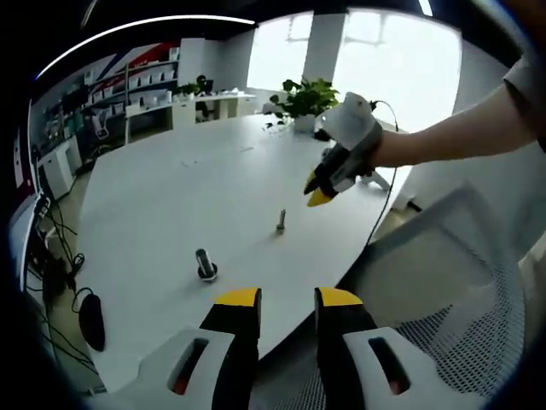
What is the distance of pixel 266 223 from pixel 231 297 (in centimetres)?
31.2

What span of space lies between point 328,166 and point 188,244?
0.303m

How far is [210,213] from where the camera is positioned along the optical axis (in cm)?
39.9

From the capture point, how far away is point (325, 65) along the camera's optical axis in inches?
83.27

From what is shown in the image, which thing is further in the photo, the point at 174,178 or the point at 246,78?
the point at 246,78

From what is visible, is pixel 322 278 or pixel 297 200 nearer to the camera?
pixel 322 278

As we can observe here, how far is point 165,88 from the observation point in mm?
3259

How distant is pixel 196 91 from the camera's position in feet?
8.456

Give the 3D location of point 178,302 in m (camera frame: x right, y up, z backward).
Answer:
(-0.172, -0.152, -0.228)

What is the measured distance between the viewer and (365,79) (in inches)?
79.54

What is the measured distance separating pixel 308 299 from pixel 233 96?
3331mm

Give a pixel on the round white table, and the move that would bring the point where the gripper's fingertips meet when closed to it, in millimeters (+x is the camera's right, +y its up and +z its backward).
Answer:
(171, 196), offset (-304, 83, -296)

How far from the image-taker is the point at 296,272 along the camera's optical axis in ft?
1.025

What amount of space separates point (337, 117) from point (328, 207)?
11.61 inches

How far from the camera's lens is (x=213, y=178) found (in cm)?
51.5

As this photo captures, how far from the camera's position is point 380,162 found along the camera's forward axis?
23.9 centimetres

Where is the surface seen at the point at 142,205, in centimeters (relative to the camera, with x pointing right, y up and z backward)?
(-38.1, 0.9, -37.8)
